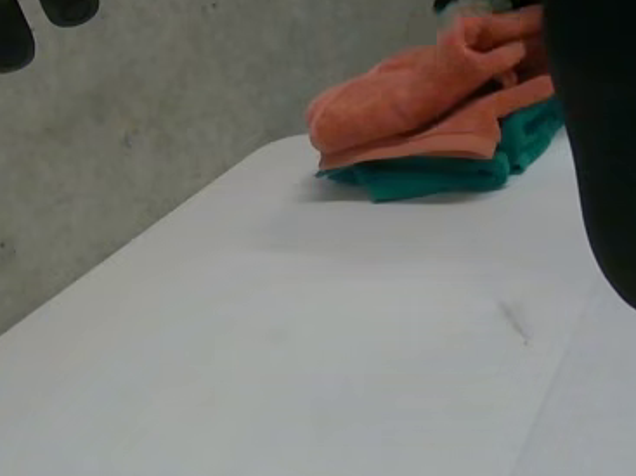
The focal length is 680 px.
Input: How far off is the orange cloth at (409, 99) from whoever took this picture?
Output: 57.0cm
Input: Estimate the camera's range to the point at (413, 274).
Output: 49.7cm
Input: What's the difference between how far the point at (82, 97) is and how far the point at (473, 369) is from the camera?
Output: 37.0cm
Input: How far is the point at (449, 352) from where the picture was taken?
Output: 40.2cm
Input: Which sits in front relative to the camera, the point at (338, 4) or the point at (397, 459)?
Output: The point at (397, 459)
Input: How far away from the viewer does the point at (300, 333) sit?
Output: 47.2cm
